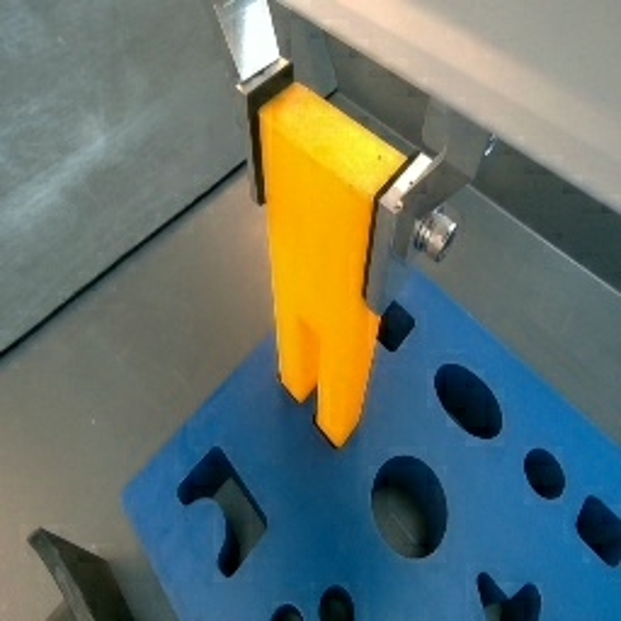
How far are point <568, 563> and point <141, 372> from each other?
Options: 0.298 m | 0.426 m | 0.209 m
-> 0.298 m
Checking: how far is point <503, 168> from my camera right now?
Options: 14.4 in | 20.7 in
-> 14.4 in
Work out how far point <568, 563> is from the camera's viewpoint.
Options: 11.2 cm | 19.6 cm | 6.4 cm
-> 19.6 cm
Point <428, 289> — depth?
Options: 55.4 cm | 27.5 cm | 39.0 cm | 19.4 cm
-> 27.5 cm
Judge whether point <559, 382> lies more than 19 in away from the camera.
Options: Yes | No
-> No
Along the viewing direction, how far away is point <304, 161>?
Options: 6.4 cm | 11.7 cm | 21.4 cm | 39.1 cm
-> 11.7 cm
